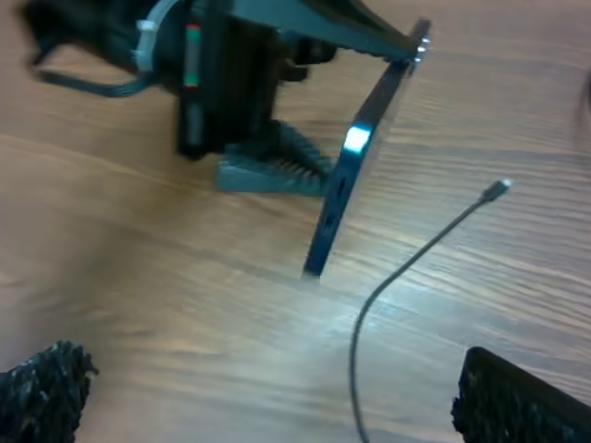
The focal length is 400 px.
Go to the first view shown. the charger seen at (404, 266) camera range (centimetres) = 38.5
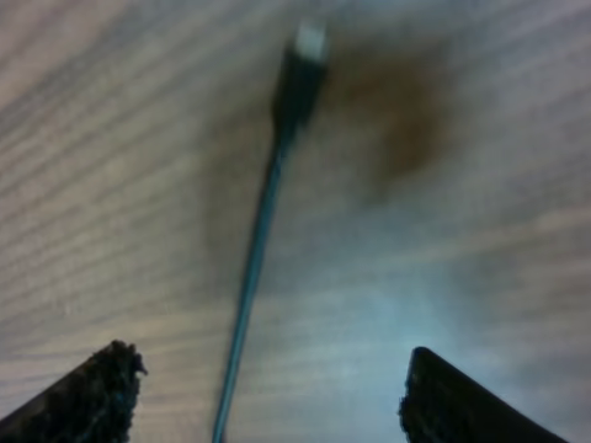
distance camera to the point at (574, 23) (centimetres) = 10.3
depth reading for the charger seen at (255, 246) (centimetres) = 14.0
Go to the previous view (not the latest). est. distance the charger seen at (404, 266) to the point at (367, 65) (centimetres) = 22.8
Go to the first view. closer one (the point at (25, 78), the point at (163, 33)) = point at (163, 33)
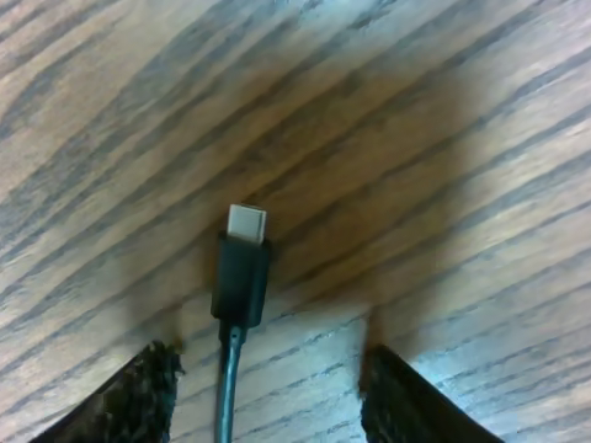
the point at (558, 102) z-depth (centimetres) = 7.7
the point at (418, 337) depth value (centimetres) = 9.4
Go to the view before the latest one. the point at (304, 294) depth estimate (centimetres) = 14.5
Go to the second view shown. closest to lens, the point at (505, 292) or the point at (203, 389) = point at (505, 292)
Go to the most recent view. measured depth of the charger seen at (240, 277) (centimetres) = 8.7
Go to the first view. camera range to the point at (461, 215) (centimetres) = 39.0
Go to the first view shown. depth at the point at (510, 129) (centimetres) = 40.8
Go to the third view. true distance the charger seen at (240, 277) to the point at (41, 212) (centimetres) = 4.9
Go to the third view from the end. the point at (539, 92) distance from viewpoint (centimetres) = 41.5
